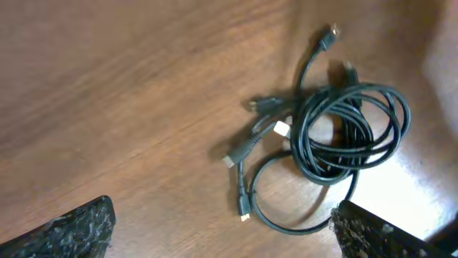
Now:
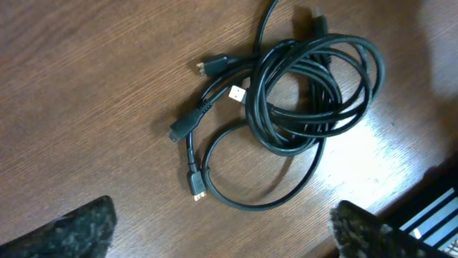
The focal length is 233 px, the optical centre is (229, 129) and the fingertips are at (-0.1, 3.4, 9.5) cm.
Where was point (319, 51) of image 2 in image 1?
[353, 96]
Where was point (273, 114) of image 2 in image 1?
[312, 147]
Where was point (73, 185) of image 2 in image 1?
[140, 200]
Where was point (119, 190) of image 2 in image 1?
[176, 206]
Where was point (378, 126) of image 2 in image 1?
[407, 163]
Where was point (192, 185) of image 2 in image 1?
[241, 206]
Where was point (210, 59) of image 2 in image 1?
[261, 99]
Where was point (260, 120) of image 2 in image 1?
[303, 151]
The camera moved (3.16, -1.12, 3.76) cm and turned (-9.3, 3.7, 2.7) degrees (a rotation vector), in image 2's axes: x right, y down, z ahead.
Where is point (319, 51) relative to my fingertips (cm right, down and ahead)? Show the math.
Same point in image 1: (353, 96)
Lens distortion: small
Without the rotation = (353, 96) rotated by (9.3, -3.7, -2.7) degrees = (336, 52)
Disparity in x = 336 − 319 = 17 px
Pixels from centre = 336 − 229 = 107 px
Depth = (focal length × move right − pixels from centre × move ahead) / disparity = (233 × 3.16 − 107 × 3.76) / 17 = (736.28 − 402.32) / 17 = 333.96 / 17 = 19.6 cm
Right of the camera = (x − centre x) × depth / focal length = (319 − 229) × 19.6 / 233 = 7.6 cm
Down from the camera = (y − centre y) × depth / focal length = (51 − 129) × 19.6 / 233 = -6.6 cm
From the fingertips = (right, down, depth) − fingertips = (7.6, -6.6, 19.6) − (-0.1, 3.4, 9.5) = (7.7, -10.0, 10.1) cm
Between the fingers? no
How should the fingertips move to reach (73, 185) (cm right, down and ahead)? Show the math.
Same point in image 1: (140, 200)
Lens distortion: small
Without the rotation = (140, 200) rotated by (9.3, -3.7, -2.7) degrees = (129, 166)
Disparity in x = 129 − 73 = 56 px
Pixels from centre = 129 − 229 = -100 px
Depth = (focal length × move right − pixels from centre × move ahead) / disparity = (233 × 3.16 − (-100) × 3.76) / 56 = (736.28 − (-376)) / 56 = 1112.28 / 56 = 19.9 cm
Right of the camera ≈ -13.5 cm
Down from the camera ≈ 4.9 cm
From the fingertips = (right, down, depth) − fingertips = (-13.5, 4.9, 19.9) − (-0.1, 3.4, 9.5) = (-13.4, 1.5, 10.4) cm
Between the fingers? no
